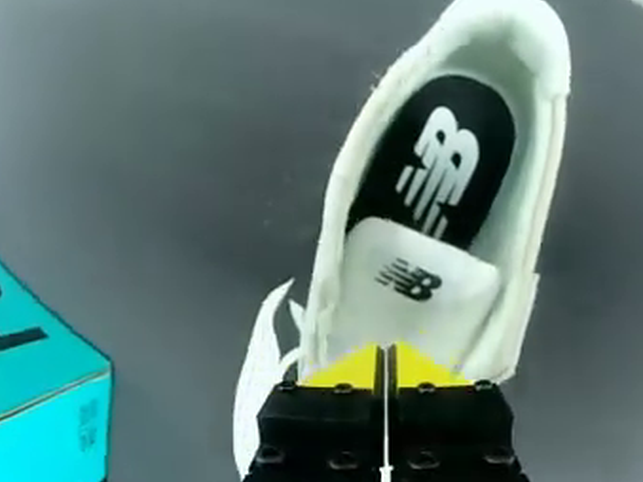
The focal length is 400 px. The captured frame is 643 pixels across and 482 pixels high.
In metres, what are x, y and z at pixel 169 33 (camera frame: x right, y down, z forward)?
(-0.118, -0.146, 0.251)

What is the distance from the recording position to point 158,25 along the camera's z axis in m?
0.254

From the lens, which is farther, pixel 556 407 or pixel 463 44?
pixel 556 407

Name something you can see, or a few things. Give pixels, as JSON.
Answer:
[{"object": "tongue", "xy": [418, 281]}]

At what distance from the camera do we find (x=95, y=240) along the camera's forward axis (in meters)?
0.267

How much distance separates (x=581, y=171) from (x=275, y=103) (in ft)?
0.629

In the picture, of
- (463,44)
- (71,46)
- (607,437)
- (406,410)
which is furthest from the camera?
(71,46)

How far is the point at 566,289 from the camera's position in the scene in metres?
0.204

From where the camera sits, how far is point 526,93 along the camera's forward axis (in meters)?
0.133

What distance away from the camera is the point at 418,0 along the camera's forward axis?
215mm

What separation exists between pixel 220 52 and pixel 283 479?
251 millimetres

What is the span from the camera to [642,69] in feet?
0.607

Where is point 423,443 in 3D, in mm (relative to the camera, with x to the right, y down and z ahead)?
(20, 44, 76)

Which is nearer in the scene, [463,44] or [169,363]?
[463,44]

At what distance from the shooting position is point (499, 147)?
0.156 m

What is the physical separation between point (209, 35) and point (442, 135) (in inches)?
7.23

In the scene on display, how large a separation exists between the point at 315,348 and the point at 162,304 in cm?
14.9

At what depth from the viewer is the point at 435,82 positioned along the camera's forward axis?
5.97 inches
